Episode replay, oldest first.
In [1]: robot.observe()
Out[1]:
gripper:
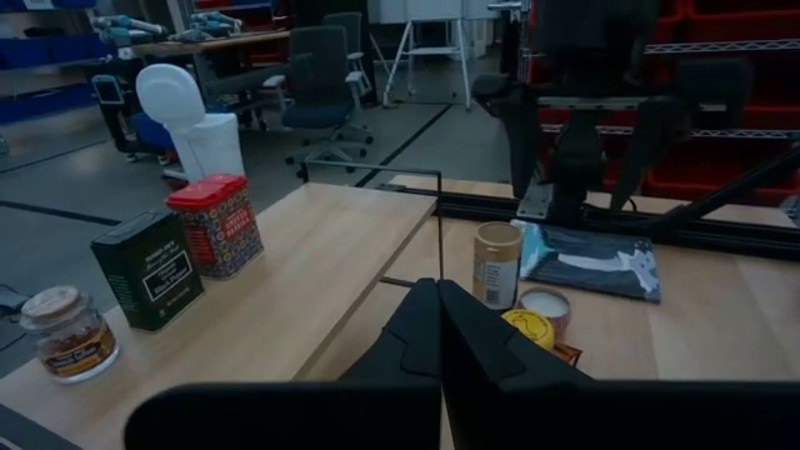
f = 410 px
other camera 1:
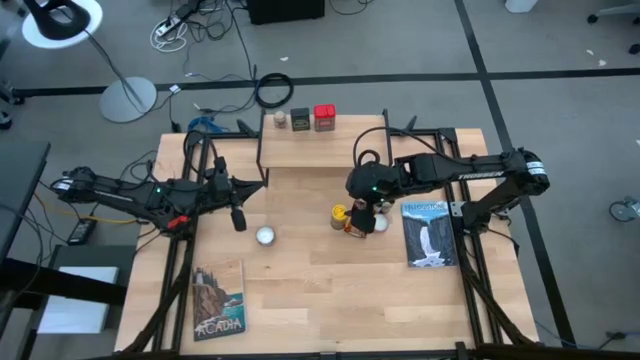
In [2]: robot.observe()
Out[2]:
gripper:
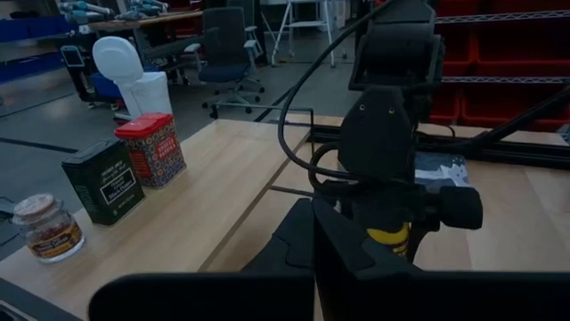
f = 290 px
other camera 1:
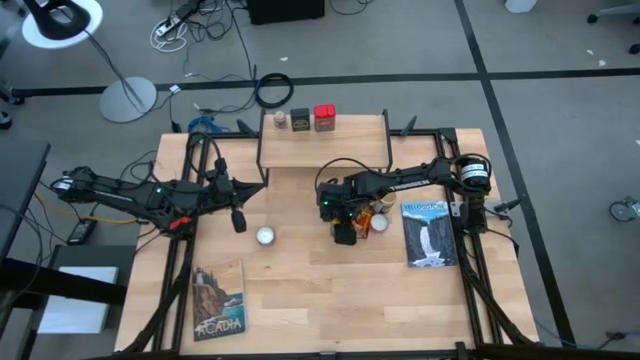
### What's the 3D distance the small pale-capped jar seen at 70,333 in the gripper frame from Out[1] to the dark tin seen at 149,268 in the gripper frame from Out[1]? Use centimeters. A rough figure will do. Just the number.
6

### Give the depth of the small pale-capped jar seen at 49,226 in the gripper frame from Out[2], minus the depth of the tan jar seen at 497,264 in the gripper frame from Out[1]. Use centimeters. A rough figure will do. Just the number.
-21

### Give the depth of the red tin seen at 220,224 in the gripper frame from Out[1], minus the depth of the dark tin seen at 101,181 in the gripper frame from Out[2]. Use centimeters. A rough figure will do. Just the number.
6

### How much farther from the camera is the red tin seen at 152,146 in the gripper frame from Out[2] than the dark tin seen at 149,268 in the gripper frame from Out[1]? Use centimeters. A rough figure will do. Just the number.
5

